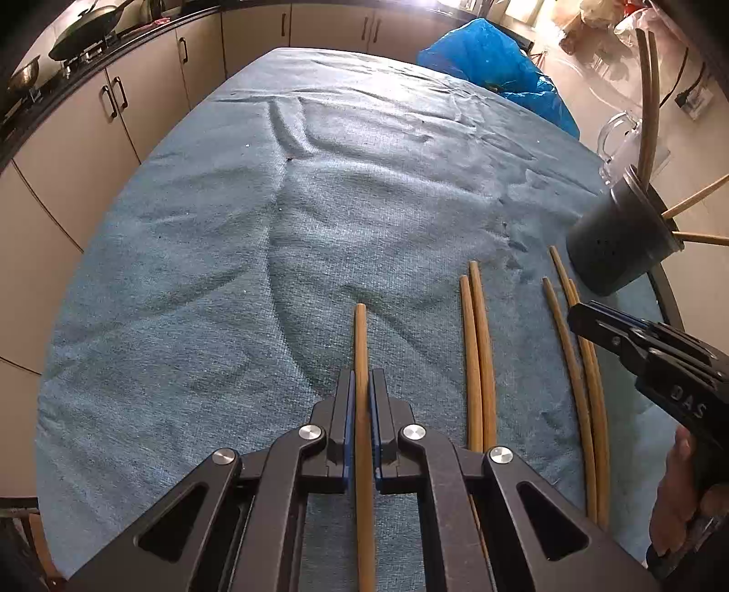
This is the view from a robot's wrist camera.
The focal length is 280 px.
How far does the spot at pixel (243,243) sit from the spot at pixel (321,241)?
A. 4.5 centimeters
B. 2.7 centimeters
A. 4.5 centimeters
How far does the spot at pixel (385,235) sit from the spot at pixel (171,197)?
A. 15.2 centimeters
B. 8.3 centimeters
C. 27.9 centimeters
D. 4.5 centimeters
A. 15.2 centimeters
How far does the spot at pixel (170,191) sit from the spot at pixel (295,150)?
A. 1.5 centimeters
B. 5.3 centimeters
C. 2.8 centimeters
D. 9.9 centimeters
D. 9.9 centimeters
